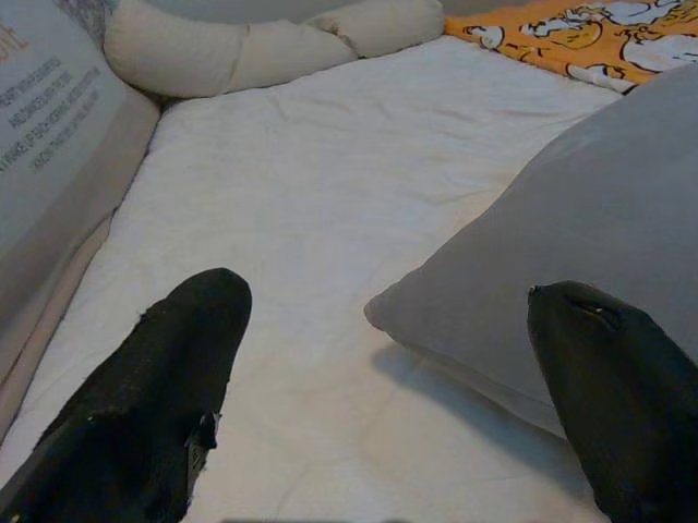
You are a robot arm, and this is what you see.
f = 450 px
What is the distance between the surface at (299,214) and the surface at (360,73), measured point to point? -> 50.9 cm
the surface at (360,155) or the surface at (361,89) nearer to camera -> The surface at (360,155)
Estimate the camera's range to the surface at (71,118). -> 58.6 cm
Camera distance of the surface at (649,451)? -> 6.3 cm
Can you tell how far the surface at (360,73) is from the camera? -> 90.8 cm
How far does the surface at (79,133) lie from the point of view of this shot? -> 58.9 cm
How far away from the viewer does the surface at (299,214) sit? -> 53.2 cm
